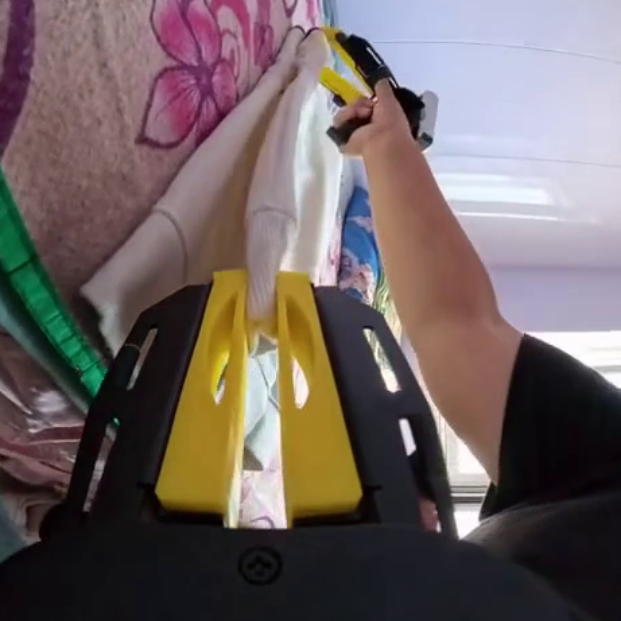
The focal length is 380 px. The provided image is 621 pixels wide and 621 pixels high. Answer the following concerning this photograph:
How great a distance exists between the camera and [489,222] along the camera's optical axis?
2003mm

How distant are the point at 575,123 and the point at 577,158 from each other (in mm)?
200

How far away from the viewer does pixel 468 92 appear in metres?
1.478

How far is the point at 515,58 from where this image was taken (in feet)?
4.324

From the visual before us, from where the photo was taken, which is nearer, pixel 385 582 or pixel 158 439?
pixel 385 582

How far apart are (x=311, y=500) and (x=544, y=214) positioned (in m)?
2.337

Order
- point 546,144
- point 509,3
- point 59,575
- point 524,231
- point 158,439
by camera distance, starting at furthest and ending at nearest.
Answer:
1. point 524,231
2. point 546,144
3. point 509,3
4. point 158,439
5. point 59,575

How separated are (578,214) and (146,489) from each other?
2.462m

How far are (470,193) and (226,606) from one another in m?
2.139

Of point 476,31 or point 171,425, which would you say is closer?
point 171,425

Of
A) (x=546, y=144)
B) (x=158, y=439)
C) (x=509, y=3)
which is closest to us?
(x=158, y=439)

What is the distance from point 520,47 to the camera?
127.7 centimetres

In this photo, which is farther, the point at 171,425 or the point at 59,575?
the point at 171,425

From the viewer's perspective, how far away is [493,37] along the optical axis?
1.267 m

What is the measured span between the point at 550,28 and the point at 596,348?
5.605ft

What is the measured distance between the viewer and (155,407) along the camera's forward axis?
7.6cm

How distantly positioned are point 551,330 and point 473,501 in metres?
1.019

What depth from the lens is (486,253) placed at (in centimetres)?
219.5

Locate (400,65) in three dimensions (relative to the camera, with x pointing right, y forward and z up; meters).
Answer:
(0.425, 1.434, 1.064)

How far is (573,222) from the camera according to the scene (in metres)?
1.902

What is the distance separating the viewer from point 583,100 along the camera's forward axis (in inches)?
54.40

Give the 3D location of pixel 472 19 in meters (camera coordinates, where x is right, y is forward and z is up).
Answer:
(0.724, 1.229, 1.194)

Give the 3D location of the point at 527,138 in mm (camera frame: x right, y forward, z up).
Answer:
(1095, 1590, 815)
